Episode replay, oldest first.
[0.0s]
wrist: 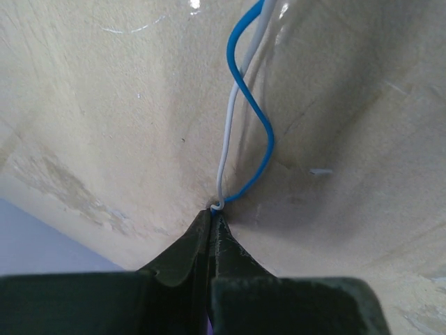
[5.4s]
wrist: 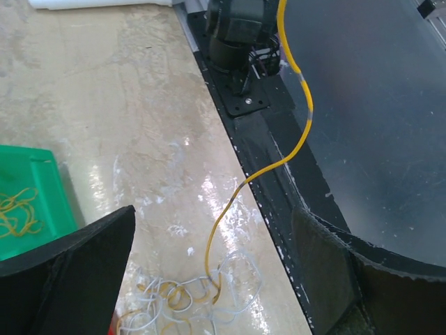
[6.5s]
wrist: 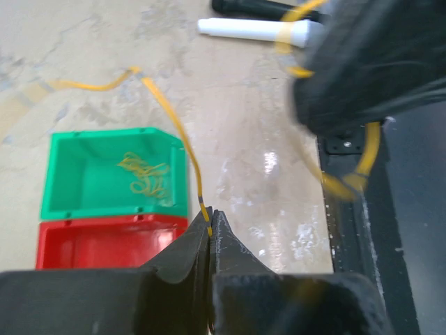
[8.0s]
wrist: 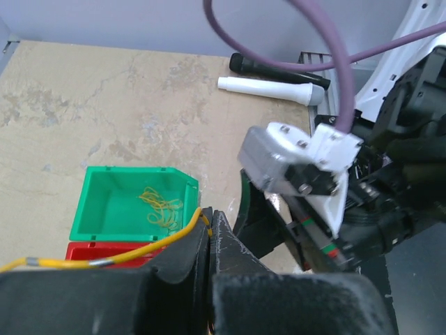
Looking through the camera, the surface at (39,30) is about 671 mm away.
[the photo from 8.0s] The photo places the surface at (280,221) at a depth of 242 mm.
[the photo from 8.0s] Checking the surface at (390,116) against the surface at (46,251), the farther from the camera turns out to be the surface at (46,251).
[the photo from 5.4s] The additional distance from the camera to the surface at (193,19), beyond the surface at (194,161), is 66 mm.
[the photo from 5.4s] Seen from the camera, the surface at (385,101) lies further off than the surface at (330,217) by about 91 mm.
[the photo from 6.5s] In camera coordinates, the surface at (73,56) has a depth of 503 mm.
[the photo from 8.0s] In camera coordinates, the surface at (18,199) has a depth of 490 mm.
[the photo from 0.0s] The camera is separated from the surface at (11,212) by 413 mm.
